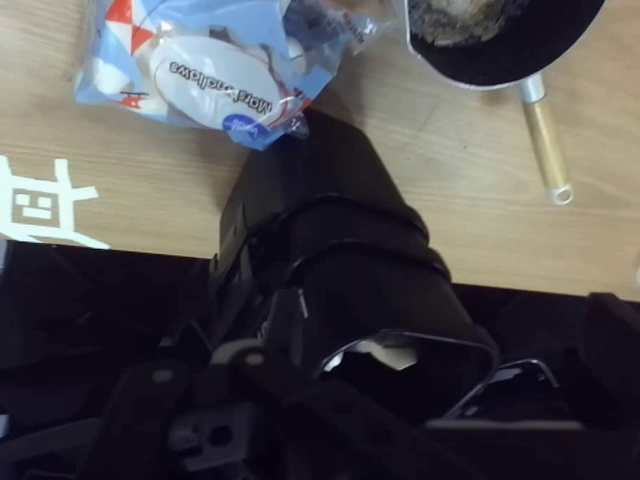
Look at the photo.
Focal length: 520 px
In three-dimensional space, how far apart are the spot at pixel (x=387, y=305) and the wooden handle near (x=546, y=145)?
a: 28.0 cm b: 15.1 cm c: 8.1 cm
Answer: a
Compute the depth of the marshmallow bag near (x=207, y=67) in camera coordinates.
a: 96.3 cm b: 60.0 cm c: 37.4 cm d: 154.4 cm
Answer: c
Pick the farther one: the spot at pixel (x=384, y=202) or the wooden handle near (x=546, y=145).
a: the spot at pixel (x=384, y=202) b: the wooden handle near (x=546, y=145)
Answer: b
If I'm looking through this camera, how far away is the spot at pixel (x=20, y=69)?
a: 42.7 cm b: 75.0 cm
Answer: a
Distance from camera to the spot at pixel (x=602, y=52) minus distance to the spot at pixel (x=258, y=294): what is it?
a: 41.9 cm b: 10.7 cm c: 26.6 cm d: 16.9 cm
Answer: d
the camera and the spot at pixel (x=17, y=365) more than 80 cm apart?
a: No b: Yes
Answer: b
